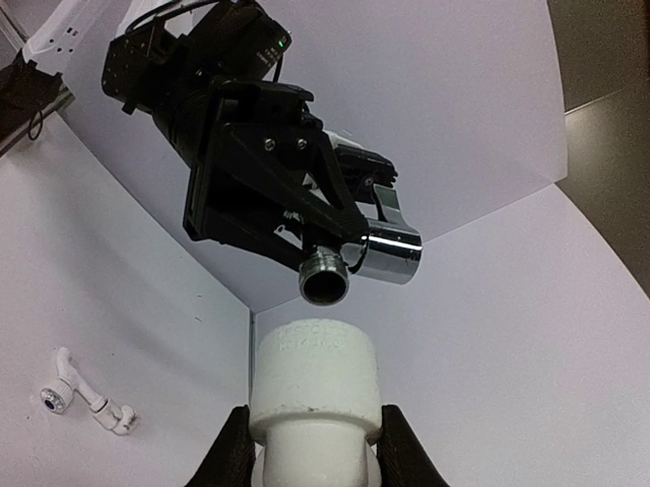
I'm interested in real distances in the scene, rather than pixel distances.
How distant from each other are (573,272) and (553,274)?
0.050 m

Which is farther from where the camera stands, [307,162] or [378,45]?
[378,45]

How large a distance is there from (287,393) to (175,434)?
1.860 feet

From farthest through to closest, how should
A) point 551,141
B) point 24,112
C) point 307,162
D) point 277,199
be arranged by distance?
point 551,141 → point 24,112 → point 307,162 → point 277,199

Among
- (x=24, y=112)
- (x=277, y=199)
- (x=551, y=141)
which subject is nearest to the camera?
(x=277, y=199)

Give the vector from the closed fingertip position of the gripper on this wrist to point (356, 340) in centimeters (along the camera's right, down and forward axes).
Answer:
(0.9, -2.4, 0.1)

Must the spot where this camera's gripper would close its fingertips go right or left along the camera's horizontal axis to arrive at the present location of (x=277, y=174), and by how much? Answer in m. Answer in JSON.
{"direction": "left", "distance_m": 0.020}

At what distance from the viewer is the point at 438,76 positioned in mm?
600

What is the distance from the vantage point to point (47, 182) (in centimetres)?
46.0

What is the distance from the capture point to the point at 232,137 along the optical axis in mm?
155

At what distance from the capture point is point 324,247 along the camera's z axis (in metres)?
0.152

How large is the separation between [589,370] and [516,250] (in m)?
0.343

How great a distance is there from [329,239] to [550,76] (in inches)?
30.44

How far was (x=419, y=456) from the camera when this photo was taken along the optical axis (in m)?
0.067

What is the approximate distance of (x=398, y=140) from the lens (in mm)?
692

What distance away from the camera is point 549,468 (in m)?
0.426

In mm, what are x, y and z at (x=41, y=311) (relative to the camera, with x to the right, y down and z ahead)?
(-383, 94, 375)

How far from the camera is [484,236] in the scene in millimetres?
820

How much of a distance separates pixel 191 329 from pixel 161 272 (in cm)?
13.3

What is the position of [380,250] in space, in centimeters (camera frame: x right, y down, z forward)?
(2.8, 0.3, 15.5)

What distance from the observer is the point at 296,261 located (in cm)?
16.3

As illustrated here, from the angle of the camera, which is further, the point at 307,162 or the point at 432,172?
the point at 432,172

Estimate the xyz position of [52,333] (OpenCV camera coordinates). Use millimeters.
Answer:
(-369, 124, 380)

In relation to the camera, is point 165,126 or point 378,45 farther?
point 378,45

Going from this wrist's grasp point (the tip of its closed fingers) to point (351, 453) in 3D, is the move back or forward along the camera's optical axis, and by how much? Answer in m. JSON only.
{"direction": "back", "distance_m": 0.025}

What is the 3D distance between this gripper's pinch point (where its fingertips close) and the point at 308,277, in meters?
0.057

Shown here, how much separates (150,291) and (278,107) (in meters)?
0.559
